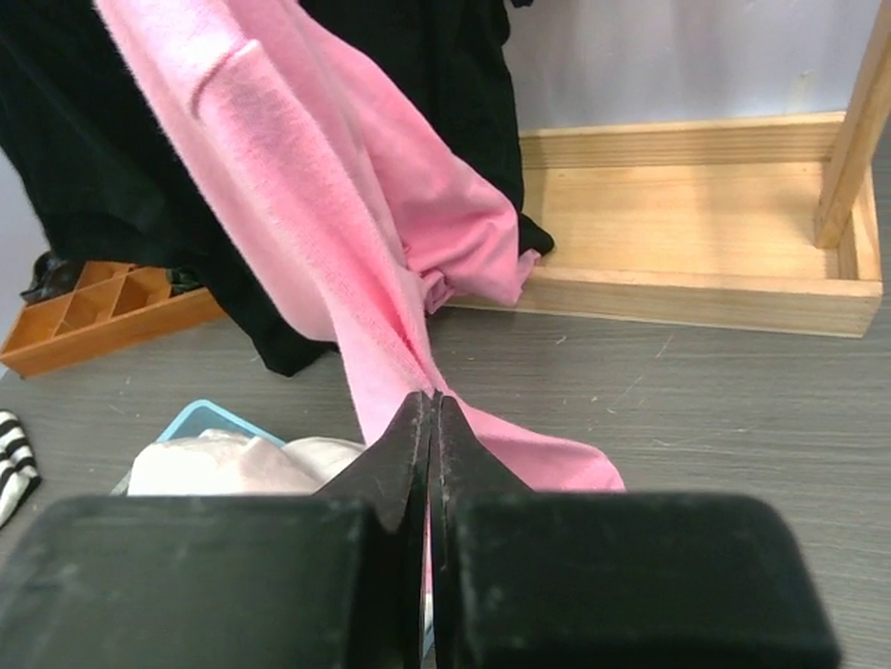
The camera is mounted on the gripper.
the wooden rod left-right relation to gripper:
Right
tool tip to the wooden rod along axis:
29.2cm
